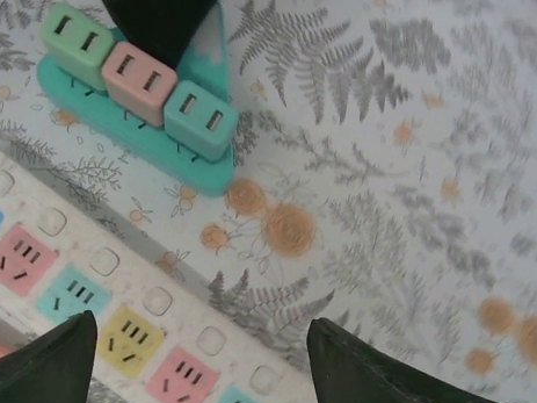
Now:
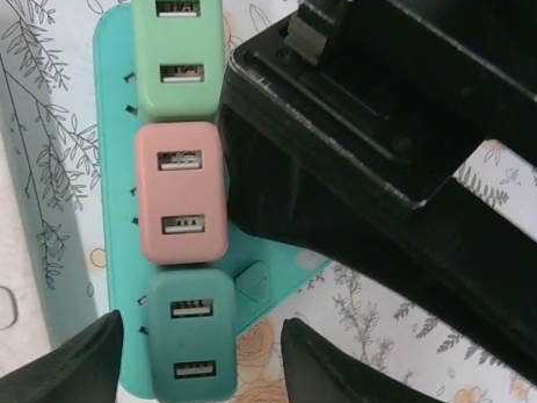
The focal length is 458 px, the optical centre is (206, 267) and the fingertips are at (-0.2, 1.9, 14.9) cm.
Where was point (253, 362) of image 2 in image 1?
[258, 206]
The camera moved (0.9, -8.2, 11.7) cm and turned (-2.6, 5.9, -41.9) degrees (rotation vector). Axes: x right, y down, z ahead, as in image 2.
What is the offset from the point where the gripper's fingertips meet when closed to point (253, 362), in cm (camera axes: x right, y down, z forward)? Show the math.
Same point in image 1: (258, 206)
Lens distortion: small
Corrected for the turn = (258, 206) rotated by (2.6, -5.9, 41.9) degrees = (249, 221)
Parallax in y = 221 - 362 = -141 px
Pixels from centre = 221 - 267 = -46 px
Depth = (focal length * move down - pixels from centre * move ahead) / parallax = (458 * (-8.2) - (-46) * 11.7) / (-141) = (-3755.6 - (-538.2)) / (-141) = -3217.4 / (-141) = 22.8 cm
Right of the camera = (x - centre x) * depth / focal length = (253 - 206) * 22.8 / 458 = 2.3 cm
Down from the camera = (y - centre y) * depth / focal length = (362 - 267) * 22.8 / 458 = 4.7 cm
Offset = (right, down, depth) - fingertips = (2.3, 4.7, 22.8) - (-0.2, 1.9, 14.9) = (2.5, 2.8, 7.9) cm
Would the fingertips close on that exact spot? no
